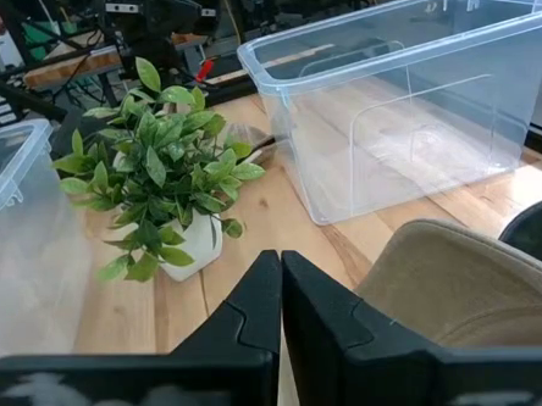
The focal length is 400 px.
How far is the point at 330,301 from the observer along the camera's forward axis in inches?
2.95

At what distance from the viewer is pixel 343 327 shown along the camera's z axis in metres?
0.066

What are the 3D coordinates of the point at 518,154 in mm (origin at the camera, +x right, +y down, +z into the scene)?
(230, -46, 381)

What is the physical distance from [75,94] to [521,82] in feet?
5.608

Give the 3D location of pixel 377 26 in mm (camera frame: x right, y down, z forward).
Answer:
(116, -194, 441)

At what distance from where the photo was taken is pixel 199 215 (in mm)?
308

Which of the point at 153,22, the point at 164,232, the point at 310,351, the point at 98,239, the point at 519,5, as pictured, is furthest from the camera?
the point at 153,22

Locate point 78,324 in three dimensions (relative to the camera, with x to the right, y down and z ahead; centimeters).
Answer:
(-16.8, 10.6, 33.4)

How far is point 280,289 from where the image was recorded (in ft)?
0.266

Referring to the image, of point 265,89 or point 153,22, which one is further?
point 153,22

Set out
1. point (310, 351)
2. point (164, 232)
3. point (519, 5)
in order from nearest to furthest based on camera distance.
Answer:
point (310, 351)
point (164, 232)
point (519, 5)

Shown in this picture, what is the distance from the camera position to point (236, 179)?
0.300m

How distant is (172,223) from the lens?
30.0 centimetres

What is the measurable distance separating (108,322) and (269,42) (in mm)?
323

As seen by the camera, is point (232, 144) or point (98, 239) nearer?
point (232, 144)

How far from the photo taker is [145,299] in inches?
13.63

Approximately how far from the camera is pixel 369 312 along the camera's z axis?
7.1cm

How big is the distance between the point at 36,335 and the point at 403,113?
0.332m

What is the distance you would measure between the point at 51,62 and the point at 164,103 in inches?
63.82

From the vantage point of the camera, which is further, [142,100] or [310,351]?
[142,100]

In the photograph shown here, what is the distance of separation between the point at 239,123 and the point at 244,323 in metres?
0.590

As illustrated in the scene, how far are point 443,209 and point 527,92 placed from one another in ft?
0.382

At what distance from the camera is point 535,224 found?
0.294 m
